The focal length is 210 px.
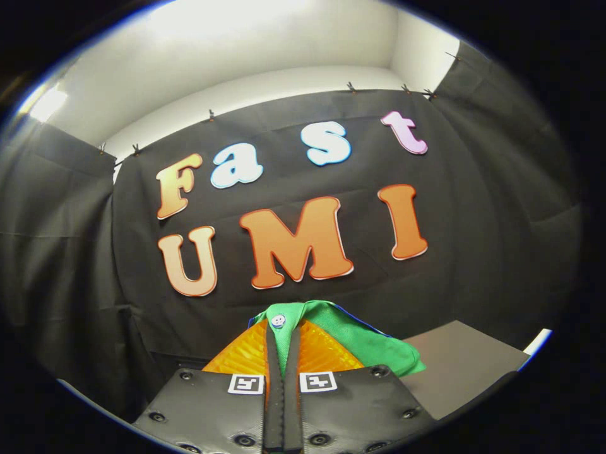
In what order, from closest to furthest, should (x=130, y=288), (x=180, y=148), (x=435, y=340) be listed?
1. (x=435, y=340)
2. (x=130, y=288)
3. (x=180, y=148)

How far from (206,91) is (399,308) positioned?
2.28 metres

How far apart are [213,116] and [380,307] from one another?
1.37 meters

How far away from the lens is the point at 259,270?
0.71m

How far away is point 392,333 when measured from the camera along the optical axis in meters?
0.65

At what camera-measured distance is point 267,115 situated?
91.9cm

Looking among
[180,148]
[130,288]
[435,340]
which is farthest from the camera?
[180,148]

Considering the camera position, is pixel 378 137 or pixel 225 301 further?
pixel 378 137

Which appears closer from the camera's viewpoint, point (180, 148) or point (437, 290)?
point (437, 290)

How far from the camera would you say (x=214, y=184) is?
0.83 meters

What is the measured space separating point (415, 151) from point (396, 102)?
0.44m

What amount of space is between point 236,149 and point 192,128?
423mm

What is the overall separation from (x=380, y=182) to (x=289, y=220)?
40.1 centimetres

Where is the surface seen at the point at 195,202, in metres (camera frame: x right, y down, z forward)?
(-0.469, -0.128, 0.819)

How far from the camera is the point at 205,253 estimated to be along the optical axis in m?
0.75

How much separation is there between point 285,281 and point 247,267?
149mm

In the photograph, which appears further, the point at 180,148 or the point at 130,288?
the point at 180,148

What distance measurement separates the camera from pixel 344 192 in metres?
0.77

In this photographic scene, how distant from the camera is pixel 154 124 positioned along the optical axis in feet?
4.31

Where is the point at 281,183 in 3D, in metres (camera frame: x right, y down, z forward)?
(-0.081, -0.200, 0.802)

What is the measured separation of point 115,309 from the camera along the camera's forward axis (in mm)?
581

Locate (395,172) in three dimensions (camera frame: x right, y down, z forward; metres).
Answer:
(0.390, -0.263, 0.781)

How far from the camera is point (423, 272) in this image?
68.3 centimetres
